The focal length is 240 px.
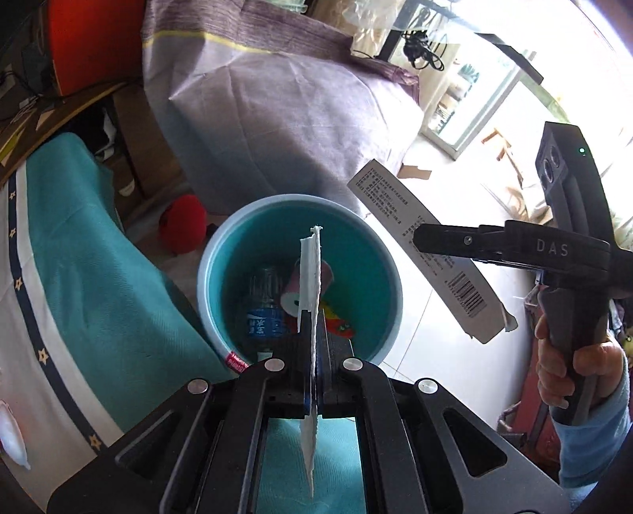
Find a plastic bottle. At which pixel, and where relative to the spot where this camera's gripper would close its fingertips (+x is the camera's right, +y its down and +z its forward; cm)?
(265, 312), offset (-6.5, 4.8, 22.0)

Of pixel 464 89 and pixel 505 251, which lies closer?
pixel 505 251

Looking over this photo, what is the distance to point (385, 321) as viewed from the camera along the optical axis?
10.67 inches

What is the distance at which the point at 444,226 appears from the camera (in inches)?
5.08

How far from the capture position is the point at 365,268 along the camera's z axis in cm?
32.9

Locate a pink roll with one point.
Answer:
(293, 292)

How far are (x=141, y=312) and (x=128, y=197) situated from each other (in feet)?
1.569

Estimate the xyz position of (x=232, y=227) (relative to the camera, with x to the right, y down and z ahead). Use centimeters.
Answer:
(-8.7, -3.3, 26.3)

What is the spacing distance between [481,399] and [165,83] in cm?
134.1

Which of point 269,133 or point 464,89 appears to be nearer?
point 269,133

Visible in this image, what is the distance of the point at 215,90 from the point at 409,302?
804 mm

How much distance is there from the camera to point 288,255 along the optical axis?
0.391 meters

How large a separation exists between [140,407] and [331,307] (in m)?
0.321

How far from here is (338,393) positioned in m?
0.070

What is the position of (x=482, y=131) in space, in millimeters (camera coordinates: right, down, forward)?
(1132, -819, 1127)

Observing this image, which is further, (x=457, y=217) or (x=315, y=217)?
(x=457, y=217)

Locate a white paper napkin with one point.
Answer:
[311, 273]

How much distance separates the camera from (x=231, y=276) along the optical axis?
32.8cm

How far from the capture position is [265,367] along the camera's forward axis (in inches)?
2.97

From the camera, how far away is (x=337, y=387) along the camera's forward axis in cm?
7.2
